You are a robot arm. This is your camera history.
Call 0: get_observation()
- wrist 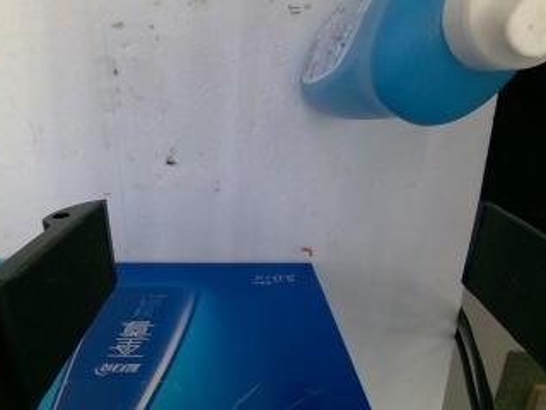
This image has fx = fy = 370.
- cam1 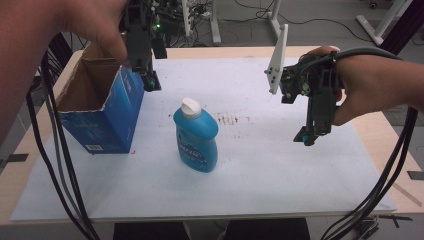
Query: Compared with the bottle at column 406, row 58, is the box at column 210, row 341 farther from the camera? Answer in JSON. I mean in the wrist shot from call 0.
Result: {"estimate": true}
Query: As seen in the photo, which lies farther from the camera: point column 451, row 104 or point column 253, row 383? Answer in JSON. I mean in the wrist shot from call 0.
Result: {"estimate": "point column 253, row 383"}
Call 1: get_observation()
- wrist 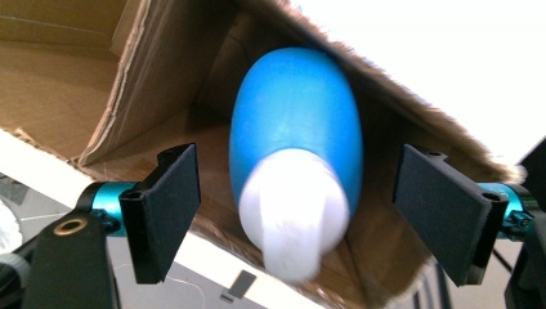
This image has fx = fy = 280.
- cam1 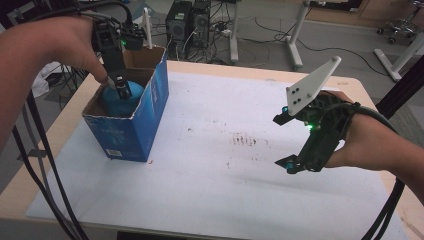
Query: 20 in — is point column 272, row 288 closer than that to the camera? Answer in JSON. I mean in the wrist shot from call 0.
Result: {"estimate": true}
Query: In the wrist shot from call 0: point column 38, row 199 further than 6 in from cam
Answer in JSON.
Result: {"estimate": true}
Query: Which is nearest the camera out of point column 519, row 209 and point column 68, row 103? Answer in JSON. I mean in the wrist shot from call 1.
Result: {"estimate": "point column 519, row 209"}
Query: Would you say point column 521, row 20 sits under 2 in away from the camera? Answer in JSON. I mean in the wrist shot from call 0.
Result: {"estimate": false}
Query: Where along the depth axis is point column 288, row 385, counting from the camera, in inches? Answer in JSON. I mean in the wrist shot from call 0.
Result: {"estimate_in": 7.2}
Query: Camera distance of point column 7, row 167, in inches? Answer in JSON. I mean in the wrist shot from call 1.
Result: {"estimate_in": 12.4}
